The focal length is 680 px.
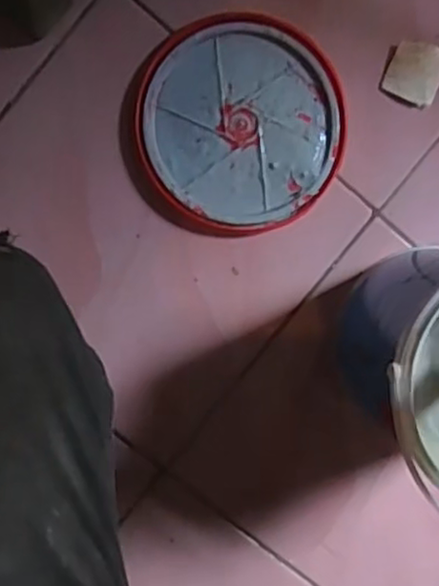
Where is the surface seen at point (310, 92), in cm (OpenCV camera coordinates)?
(7.8, -17.1, 58.9)

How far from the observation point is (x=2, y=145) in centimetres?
58.2

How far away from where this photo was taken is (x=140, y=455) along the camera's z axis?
0.606 m

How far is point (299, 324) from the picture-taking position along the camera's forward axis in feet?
2.005

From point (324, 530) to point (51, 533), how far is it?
14.25 inches

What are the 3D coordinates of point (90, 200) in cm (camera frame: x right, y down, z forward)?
(-11.1, -7.9, 58.6)

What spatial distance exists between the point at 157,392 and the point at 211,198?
0.177 m

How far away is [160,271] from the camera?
594 mm

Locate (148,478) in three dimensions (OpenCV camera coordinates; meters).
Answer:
(-0.064, 0.168, 0.610)

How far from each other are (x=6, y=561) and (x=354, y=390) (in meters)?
0.373

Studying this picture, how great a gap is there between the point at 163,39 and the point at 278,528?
447mm

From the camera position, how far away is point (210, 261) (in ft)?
1.967

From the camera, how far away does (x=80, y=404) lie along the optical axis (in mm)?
363

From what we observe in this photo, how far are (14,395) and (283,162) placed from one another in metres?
0.343

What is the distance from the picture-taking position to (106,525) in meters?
0.370

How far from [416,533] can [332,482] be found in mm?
93

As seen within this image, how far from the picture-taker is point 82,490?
13.88 inches

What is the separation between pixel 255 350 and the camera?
2.008 ft

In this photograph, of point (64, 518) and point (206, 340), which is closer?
point (64, 518)
